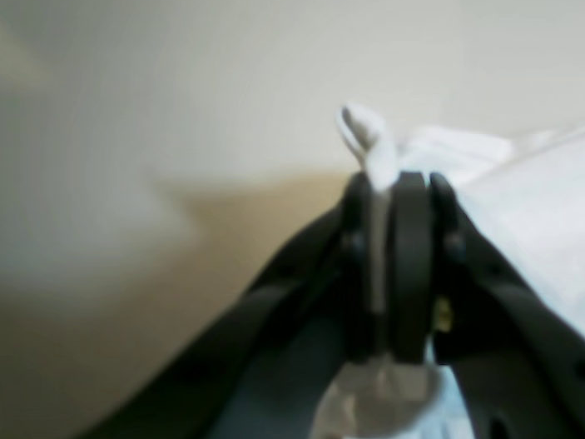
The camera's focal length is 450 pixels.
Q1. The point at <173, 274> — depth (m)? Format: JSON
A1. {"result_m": 0.223}

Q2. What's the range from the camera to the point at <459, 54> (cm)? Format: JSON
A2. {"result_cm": 17.1}

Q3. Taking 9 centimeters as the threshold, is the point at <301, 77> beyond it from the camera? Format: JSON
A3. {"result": true}

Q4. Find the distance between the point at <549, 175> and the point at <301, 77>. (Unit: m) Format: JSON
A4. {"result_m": 0.111}

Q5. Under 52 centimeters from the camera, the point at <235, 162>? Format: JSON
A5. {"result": true}

